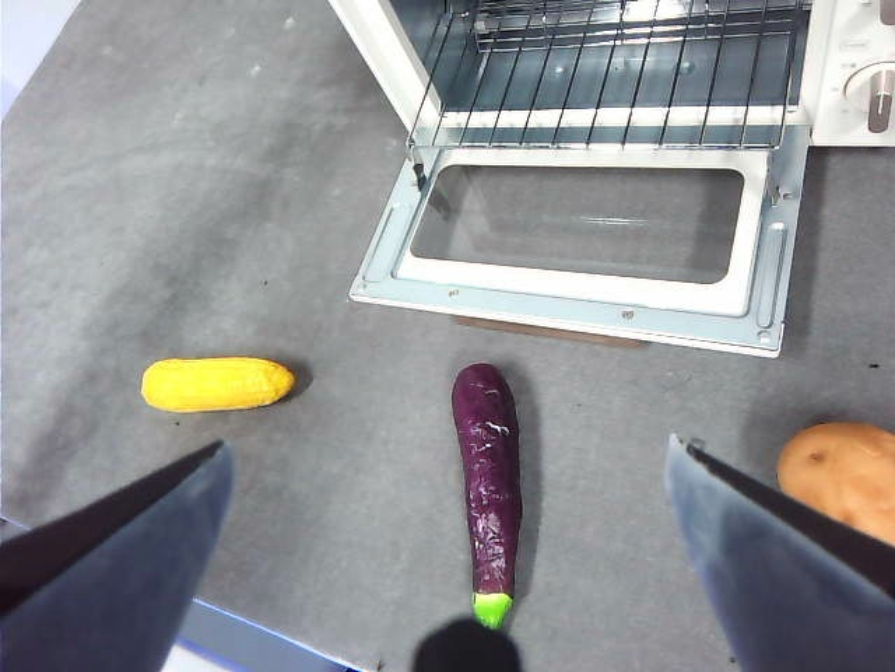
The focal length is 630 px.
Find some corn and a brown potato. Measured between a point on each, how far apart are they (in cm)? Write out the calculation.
Corn: at (217, 382), depth ≈ 48.1 cm
Brown potato: at (839, 480), depth ≈ 30.4 cm
Difference in the image plane ≈ 36.8 cm
Depth difference = 48.1 − 30.4 = 17.7 cm
Distance = √(difference in the image plane² + depth difference²) = √(36.8² + 17.7²) = 40.8 cm
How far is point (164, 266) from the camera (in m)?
0.615
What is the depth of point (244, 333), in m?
0.545
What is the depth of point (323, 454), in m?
0.469
